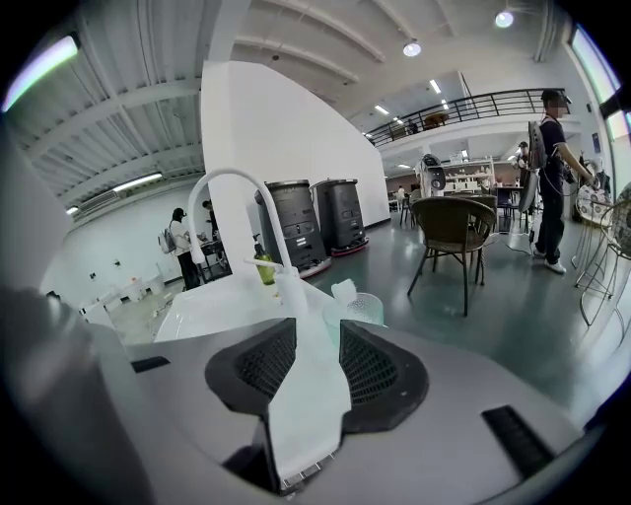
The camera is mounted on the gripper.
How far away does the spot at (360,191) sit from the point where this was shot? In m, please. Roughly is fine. 3.0 meters.
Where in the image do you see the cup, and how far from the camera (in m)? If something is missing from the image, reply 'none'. (369,309), 0.2 meters
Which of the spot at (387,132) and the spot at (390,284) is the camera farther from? The spot at (387,132).
